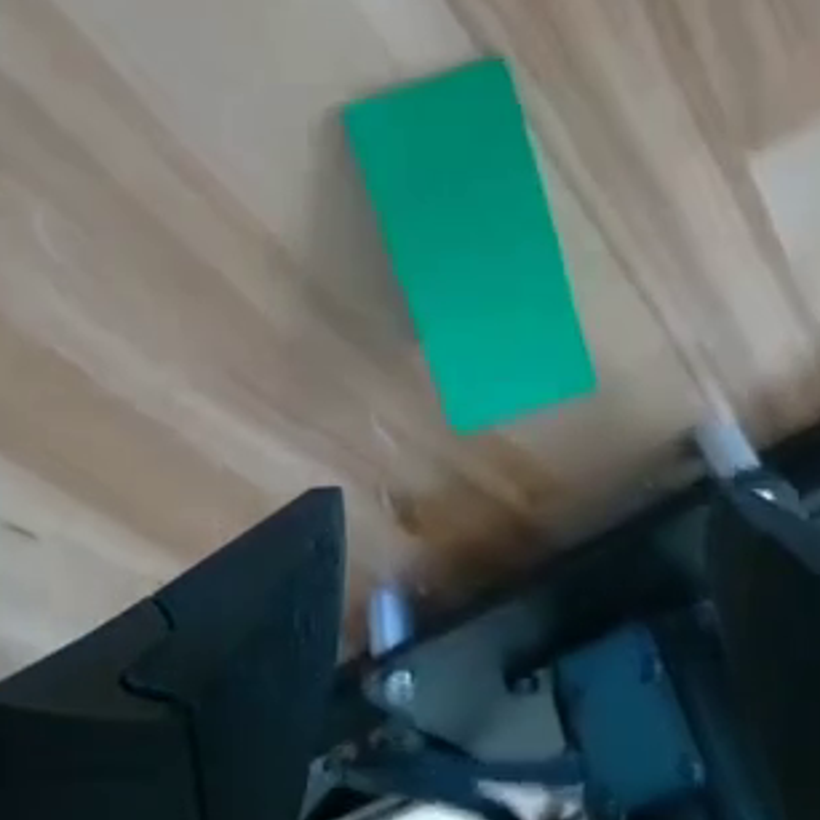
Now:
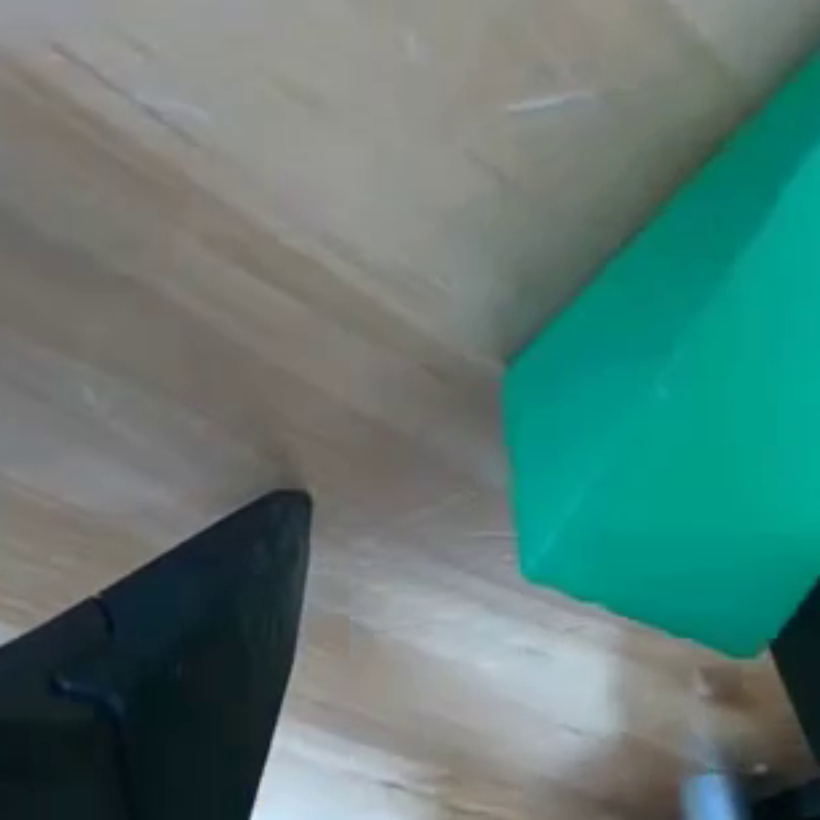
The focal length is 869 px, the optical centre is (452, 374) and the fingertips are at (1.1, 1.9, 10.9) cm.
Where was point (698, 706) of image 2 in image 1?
[386, 526]
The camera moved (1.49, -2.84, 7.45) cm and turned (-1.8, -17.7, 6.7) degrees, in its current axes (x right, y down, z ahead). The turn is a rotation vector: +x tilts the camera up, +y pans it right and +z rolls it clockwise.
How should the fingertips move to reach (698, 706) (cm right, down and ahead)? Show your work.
In image 1: (386, 526)
Lens distortion: small
Without the rotation = (386, 526) rotated by (1.8, 17.7, -6.7) degrees = (675, 492)
Disparity in y = 492 − 706 = -214 px
Pixels from centre = 492 − 374 = 118 px
Depth = (focal length × move down − pixels from centre × move ahead) ÷ disparity = (869 × (-2.84) − 118 × 7.45) ÷ (-214) = (-2467.96 − 879.1) ÷ (-214) = -3347.06 ÷ (-214) = 15.6 cm
Right of the camera = (x − centre x) × depth ÷ focal length = (698 − 452) × 15.6 ÷ 869 = 4.4 cm
Down from the camera = (y − centre y) × depth ÷ focal length = (706 − 374) × 15.6 ÷ 869 = 6.0 cm
From the fingertips = (right, down, depth) − fingertips = (4.4, 6.0, 15.6) − (1.1, 1.9, 10.9) = (3.3, 4.1, 4.7) cm
Between the fingers? no
